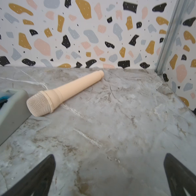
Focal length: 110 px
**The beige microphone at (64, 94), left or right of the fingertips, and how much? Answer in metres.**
0.107 metres left or so.

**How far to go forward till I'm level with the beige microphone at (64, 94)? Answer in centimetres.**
That'd be 17.8 centimetres.

